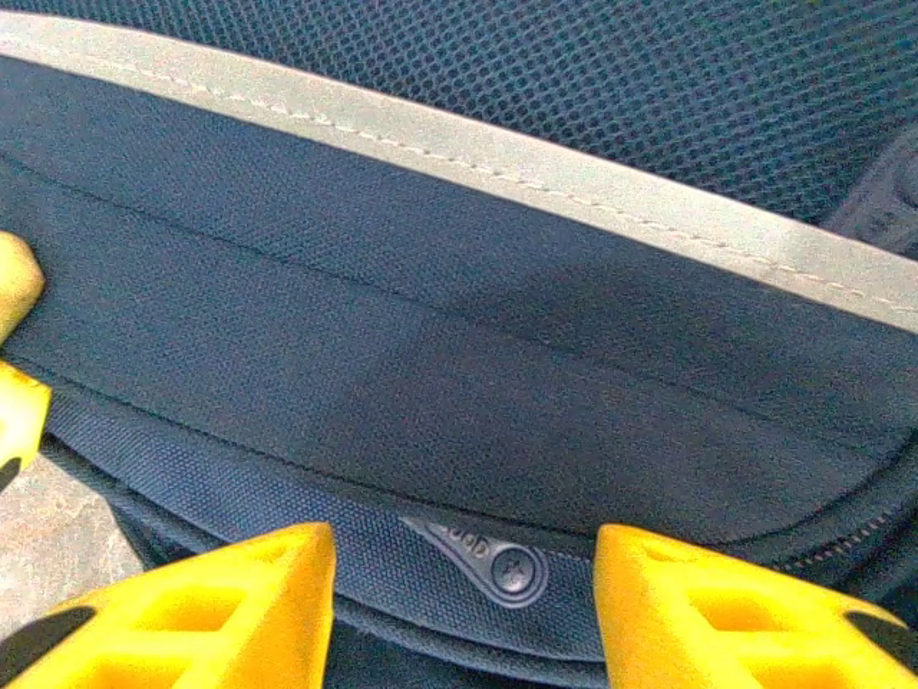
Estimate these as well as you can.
- Along the gripper's own up/down axis, how far is the bag at (435, 330) from the gripper's pointing line?
- up: 2.8 cm
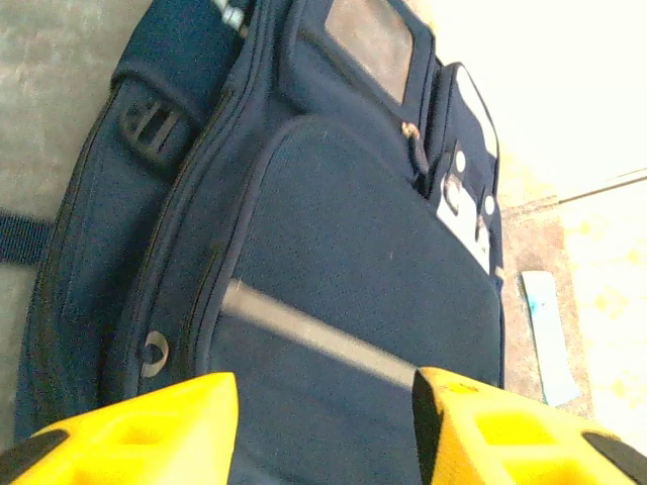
- Along the gripper's own up/down axis, how far is the bag at (331, 197) from the gripper's pointing line?
- up: 0.8 cm
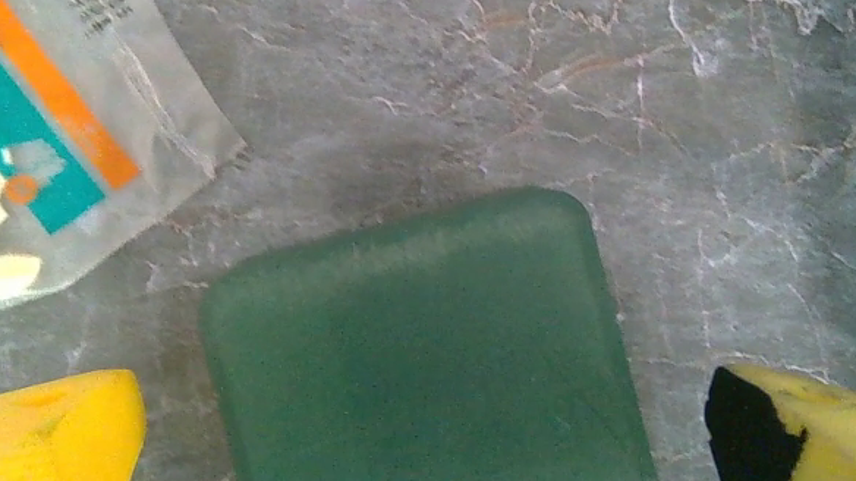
- Along the gripper's own up/down axis, how far is the bag at (88, 129) from the gripper's pointing line?
- up: 3.1 cm
